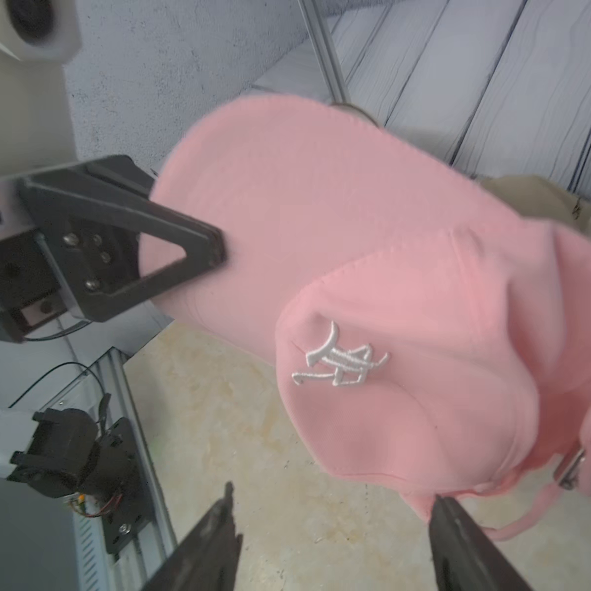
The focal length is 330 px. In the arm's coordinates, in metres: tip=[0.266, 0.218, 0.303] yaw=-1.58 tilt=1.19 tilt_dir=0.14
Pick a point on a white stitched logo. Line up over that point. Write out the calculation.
White stitched logo: pixel (348, 362)
Where the gripper would land: (445, 581)
Error right in the picture ~ -0.005 m
Error up in the picture ~ 0.062 m
Picture right, in the arm's axes = (cos(yaw), sin(yaw)) = (cos(-1.58), sin(-1.58)) = (-0.009, -1.000)
Picture up, in the arm's axes = (-sin(yaw), cos(yaw)) = (1.000, -0.009)
Move = error right * picture right + error up * picture up = -0.005 * (-0.009, -1.000) + 0.062 * (1.000, -0.009) = (0.062, 0.004) m
New position = tip + move = (0.266, 0.218) + (0.062, 0.004) = (0.328, 0.222) m
Length of the move = sqrt(0.062**2 + 0.004**2) = 0.062 m
Already lined up (within 0.02 m)? 0.062 >= 0.02, so no
